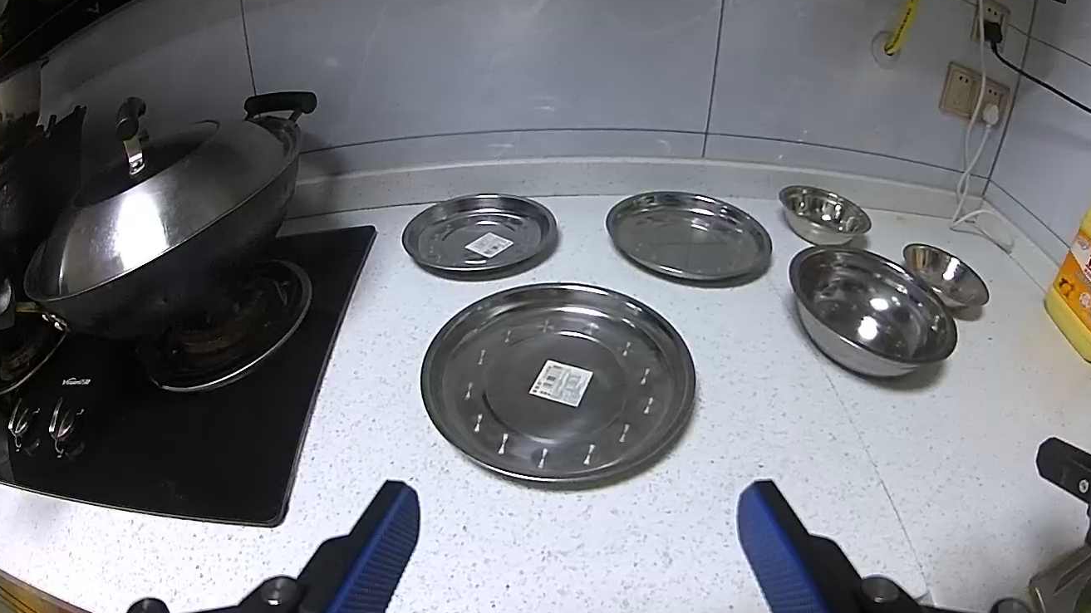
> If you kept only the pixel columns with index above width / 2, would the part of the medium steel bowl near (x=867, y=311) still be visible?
yes
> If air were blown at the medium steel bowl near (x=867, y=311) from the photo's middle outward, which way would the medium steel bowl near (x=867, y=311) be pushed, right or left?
right
